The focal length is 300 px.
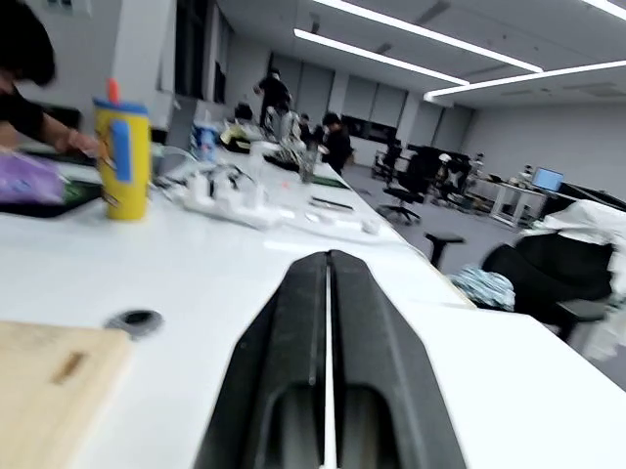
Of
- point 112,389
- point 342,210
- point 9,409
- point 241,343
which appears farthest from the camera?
point 342,210

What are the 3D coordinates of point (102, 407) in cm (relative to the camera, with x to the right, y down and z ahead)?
(-16.9, 12.5, 23.2)

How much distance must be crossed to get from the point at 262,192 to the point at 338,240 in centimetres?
22.3

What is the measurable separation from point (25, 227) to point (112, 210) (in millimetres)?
127

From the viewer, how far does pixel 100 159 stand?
0.536 meters

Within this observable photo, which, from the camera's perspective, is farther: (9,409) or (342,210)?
(342,210)

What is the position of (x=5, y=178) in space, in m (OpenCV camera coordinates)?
(-0.550, -0.123, 0.515)

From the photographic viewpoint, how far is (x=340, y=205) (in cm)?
108.2

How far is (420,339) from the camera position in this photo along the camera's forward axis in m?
0.063

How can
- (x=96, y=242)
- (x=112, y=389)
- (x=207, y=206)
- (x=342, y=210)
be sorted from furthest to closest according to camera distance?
(x=342, y=210)
(x=207, y=206)
(x=96, y=242)
(x=112, y=389)

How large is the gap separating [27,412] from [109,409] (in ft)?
0.168

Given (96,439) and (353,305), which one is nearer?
(353,305)

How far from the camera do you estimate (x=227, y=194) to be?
685mm

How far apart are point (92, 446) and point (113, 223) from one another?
0.456 metres

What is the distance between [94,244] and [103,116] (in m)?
0.221

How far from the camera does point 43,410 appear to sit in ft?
0.652

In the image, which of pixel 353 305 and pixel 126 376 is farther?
pixel 126 376

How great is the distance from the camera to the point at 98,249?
1.504 feet

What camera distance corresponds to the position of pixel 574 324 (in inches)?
37.90

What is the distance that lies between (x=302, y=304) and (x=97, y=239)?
0.551m

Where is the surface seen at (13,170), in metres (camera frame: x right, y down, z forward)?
(-0.549, -0.140, 0.527)

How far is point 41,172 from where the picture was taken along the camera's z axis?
555 millimetres

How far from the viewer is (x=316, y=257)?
0.297ft
